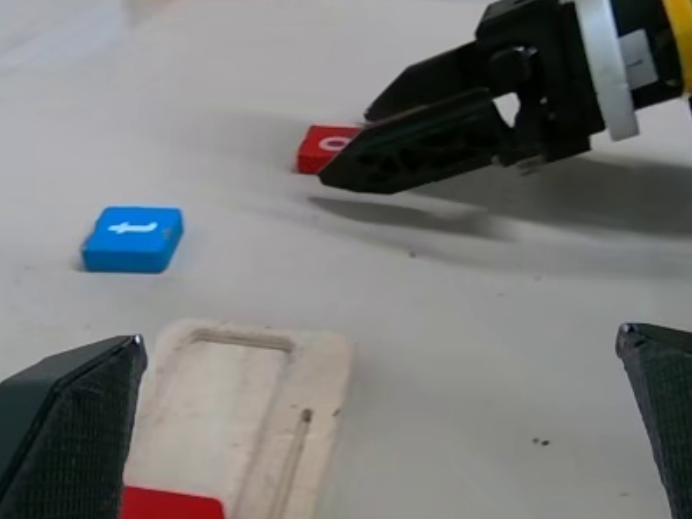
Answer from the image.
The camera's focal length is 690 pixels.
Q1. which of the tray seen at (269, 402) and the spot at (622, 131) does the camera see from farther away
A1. the spot at (622, 131)

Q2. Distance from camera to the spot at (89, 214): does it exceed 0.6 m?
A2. no

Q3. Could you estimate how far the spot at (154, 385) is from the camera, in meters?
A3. 0.19 m

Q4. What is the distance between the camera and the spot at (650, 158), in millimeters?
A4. 309 mm

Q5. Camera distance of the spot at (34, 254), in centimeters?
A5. 25 cm

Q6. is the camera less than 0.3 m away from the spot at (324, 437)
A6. yes

